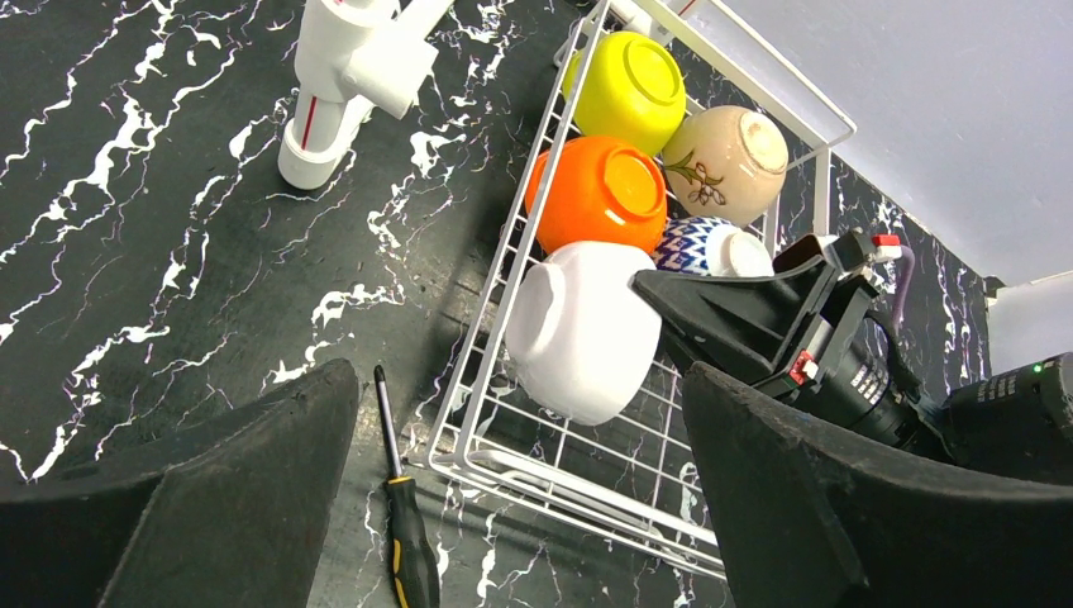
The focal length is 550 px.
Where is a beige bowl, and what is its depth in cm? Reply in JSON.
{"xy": [724, 151], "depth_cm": 45.1}
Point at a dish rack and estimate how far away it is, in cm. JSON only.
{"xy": [642, 475], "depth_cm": 44.1}
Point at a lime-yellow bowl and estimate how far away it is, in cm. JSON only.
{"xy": [632, 98], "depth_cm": 42.2}
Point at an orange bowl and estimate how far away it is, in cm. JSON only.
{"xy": [605, 205], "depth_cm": 37.2}
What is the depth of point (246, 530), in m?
0.09
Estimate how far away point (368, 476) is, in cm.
34.2
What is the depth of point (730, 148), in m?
0.45
